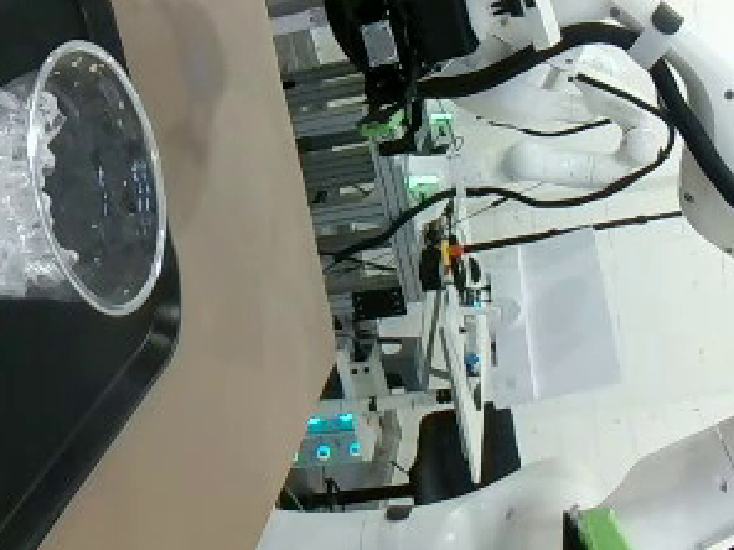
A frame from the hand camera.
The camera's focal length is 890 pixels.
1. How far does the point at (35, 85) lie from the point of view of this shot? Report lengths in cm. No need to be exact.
26 cm
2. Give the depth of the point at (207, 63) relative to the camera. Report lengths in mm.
695 mm
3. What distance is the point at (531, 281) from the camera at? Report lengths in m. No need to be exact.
2.69 m
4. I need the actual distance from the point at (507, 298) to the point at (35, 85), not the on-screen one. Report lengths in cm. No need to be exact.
248 cm
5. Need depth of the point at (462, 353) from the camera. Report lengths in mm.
2584 mm
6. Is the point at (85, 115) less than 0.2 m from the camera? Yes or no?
No
